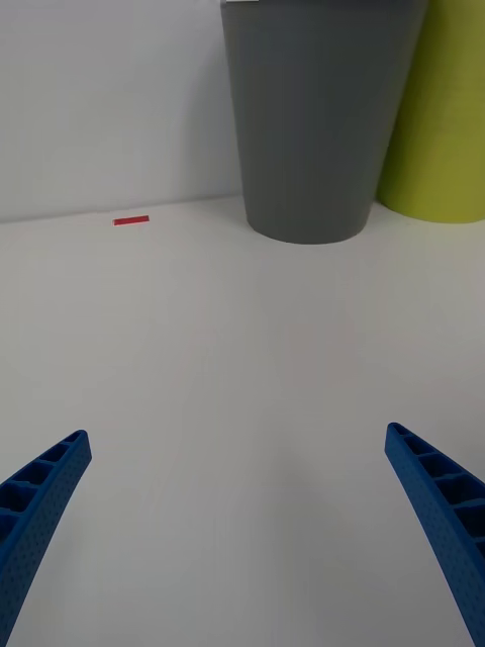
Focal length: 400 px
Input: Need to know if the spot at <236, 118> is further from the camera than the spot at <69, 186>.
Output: Nope.
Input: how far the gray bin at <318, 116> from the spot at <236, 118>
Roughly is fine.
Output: 103 millimeters.
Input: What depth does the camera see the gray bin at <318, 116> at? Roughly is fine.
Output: 375 millimeters.
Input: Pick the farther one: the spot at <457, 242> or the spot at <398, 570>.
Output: The spot at <457, 242>.
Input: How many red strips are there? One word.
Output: One
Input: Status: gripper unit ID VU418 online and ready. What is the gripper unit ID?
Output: The gripper unit ID is VU418.
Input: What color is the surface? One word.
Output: White
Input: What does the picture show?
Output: Two blue gripper fingers frame a mostly empty white surface, with a gray container, a lime green container and a small red strip near the back.
